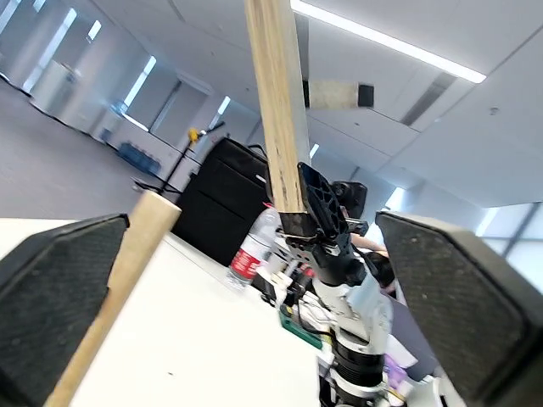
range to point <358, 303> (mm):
307
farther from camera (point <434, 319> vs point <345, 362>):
point <345, 362>
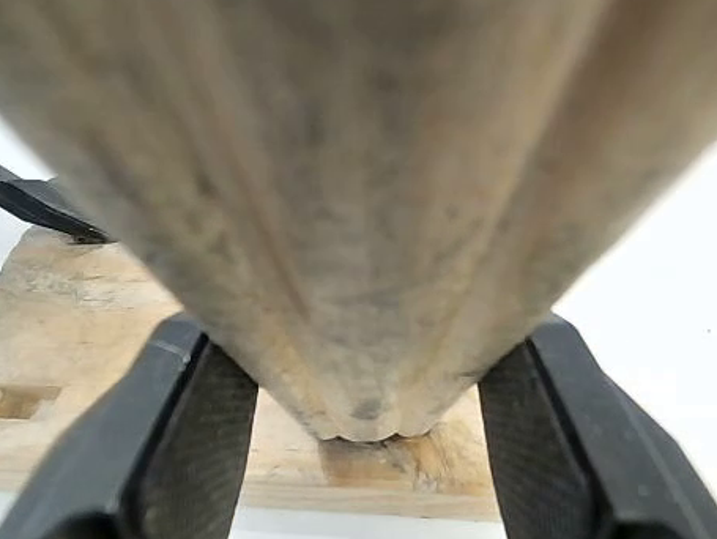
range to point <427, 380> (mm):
77
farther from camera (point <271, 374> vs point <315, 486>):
point <315, 486>
